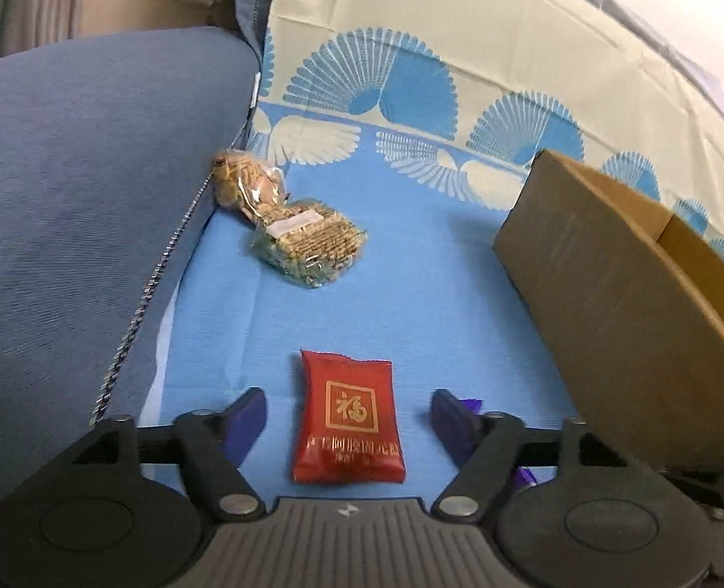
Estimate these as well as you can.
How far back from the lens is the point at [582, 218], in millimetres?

Seen from the camera, the point at [582, 218] lies at a depth of 265 mm.

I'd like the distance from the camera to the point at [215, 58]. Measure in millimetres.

The point at [215, 58] appears at a camera distance of 292 mm.

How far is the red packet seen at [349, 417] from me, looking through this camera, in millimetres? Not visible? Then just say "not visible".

The distance between the camera and the red packet seen at [349, 417] comes out to 174 mm.

